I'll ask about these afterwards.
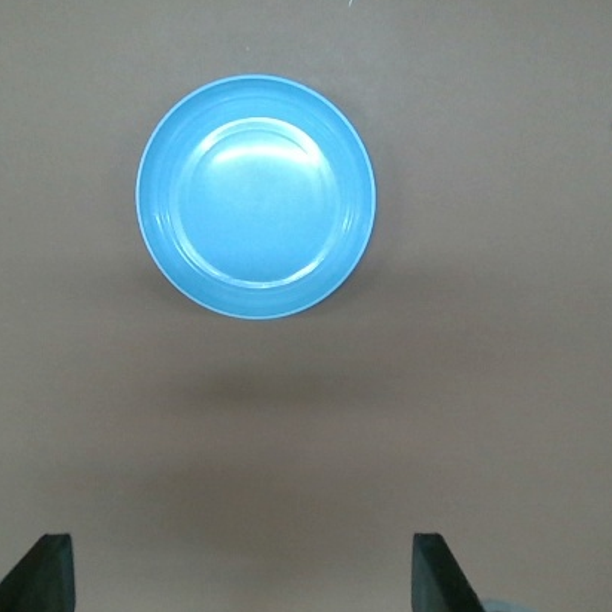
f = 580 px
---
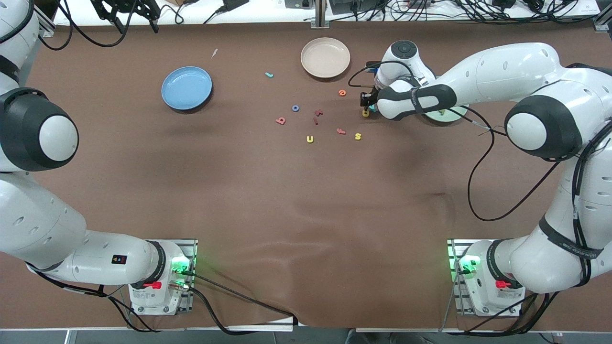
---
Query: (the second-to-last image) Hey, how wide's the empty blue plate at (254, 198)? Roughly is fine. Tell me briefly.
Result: The width of the empty blue plate at (254, 198) is 20 cm.
